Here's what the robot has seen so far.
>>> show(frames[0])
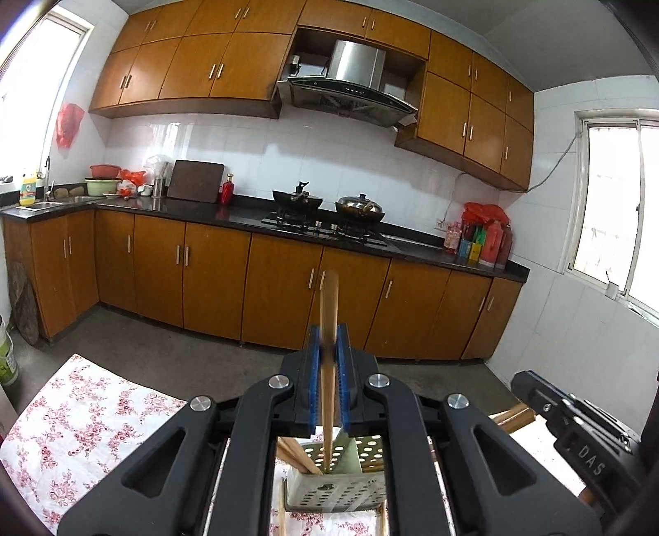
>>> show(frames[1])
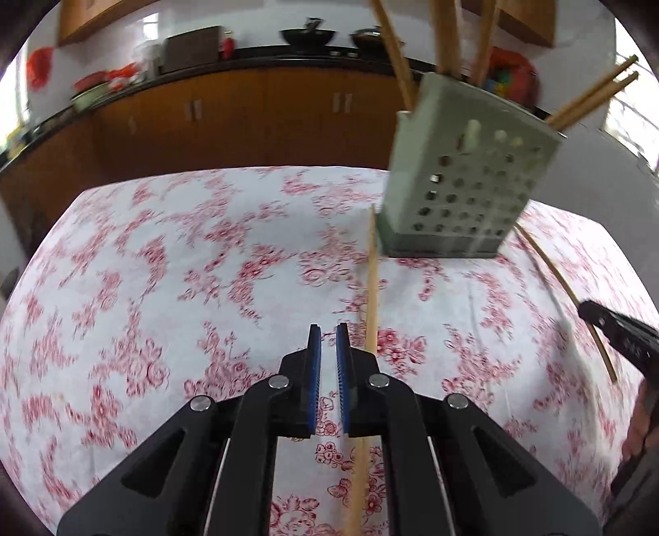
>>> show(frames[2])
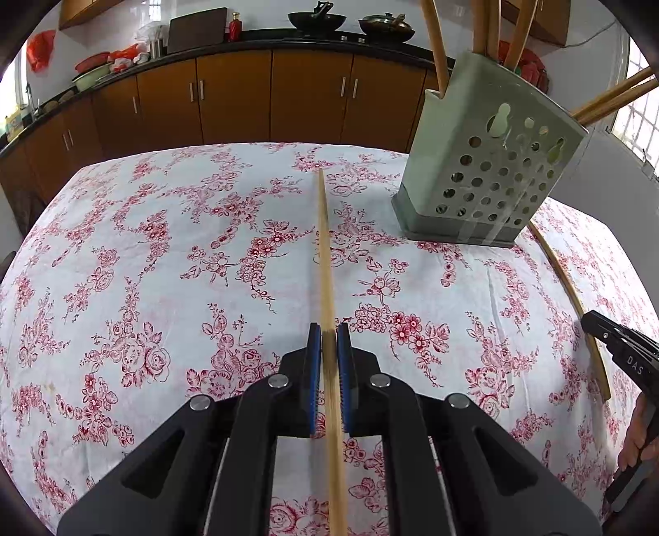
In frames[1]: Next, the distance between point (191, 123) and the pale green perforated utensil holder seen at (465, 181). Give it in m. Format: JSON {"result_m": 1.37}
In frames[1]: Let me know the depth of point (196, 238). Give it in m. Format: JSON {"result_m": 0.19}
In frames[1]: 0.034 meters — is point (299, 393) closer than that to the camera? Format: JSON {"result": false}
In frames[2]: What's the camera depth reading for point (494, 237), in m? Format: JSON {"result_m": 0.19}
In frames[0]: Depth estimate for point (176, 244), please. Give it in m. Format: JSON {"result_m": 1.20}
